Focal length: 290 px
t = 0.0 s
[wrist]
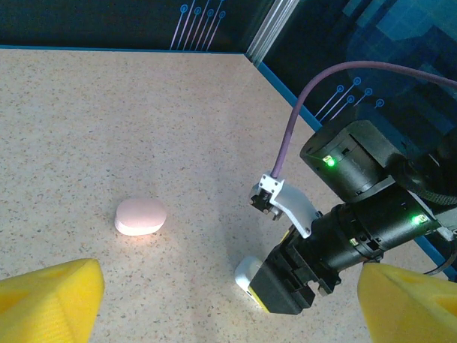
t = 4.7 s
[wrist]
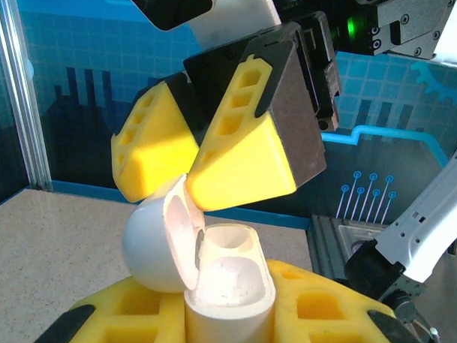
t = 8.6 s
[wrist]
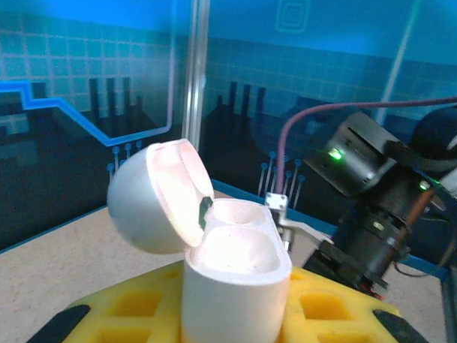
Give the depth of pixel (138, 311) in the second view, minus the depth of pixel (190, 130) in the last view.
-82.5cm.

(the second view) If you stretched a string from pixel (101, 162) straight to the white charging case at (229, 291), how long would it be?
76.7cm.

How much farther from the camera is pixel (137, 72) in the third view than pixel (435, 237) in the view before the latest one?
34.4cm.

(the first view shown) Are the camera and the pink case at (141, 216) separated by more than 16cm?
Yes.

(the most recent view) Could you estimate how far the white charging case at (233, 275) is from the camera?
4.8cm.

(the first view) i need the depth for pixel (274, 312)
29.9cm.

